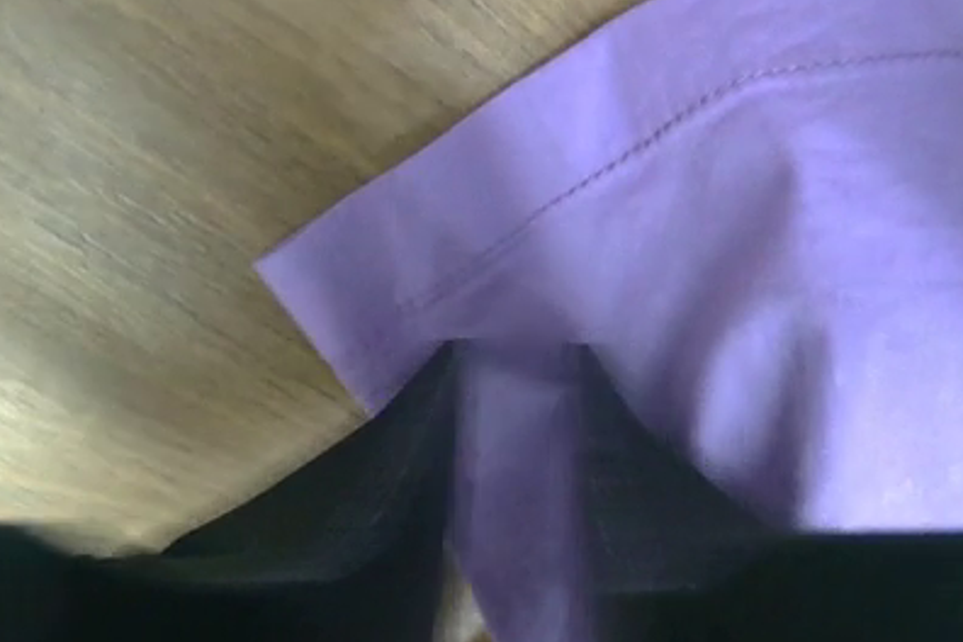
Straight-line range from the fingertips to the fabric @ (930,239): 7.2 cm.
